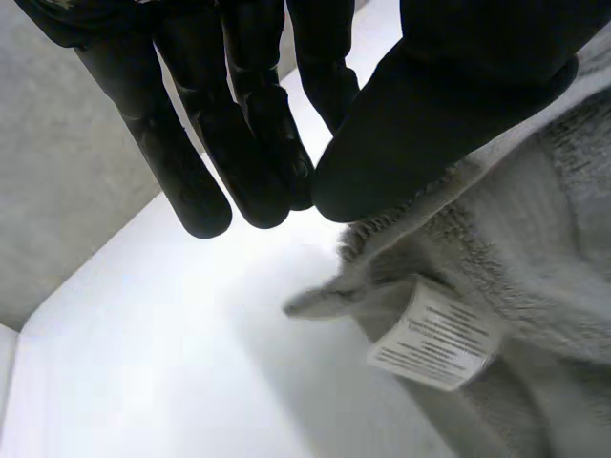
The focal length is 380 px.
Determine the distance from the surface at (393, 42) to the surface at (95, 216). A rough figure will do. About 54 cm
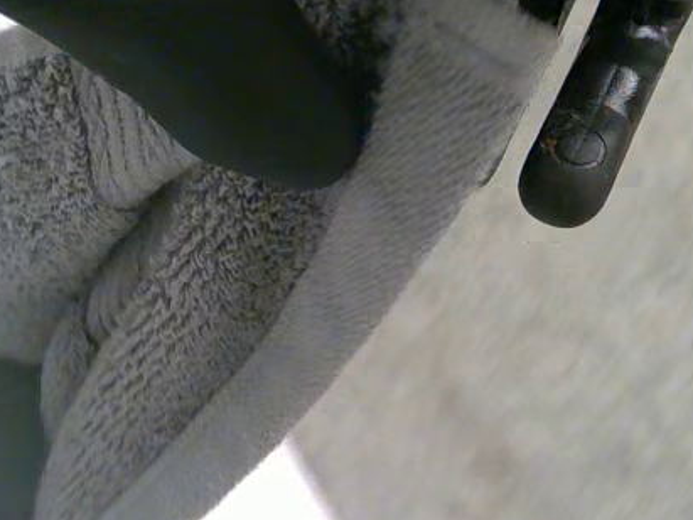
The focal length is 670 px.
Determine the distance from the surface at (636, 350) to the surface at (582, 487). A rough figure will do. About 13 cm
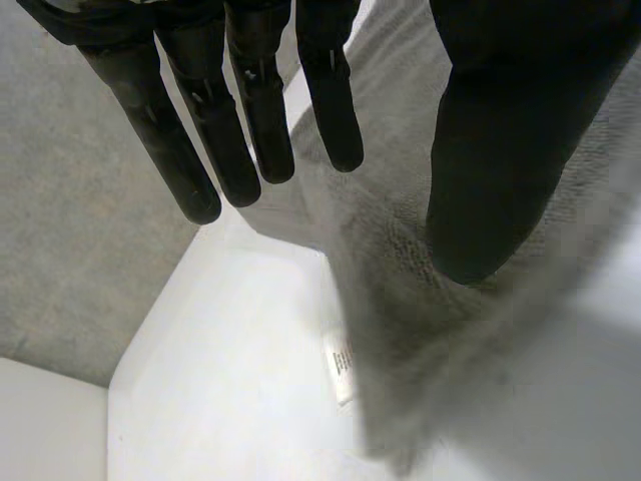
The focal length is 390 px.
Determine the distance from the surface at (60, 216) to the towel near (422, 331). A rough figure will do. About 59 cm
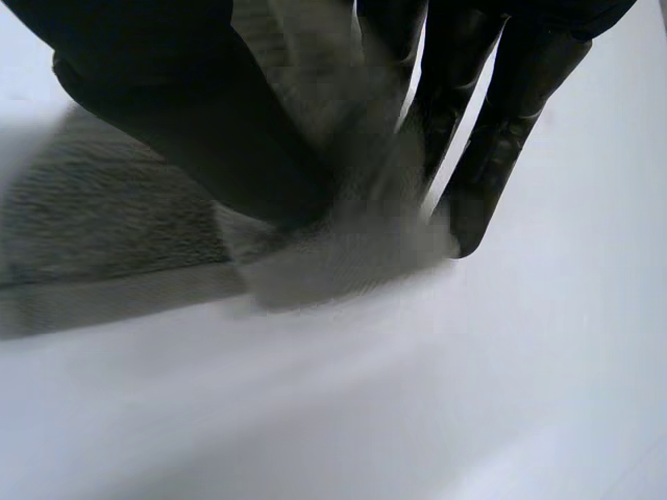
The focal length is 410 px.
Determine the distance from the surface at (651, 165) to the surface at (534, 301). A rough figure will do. About 31 cm
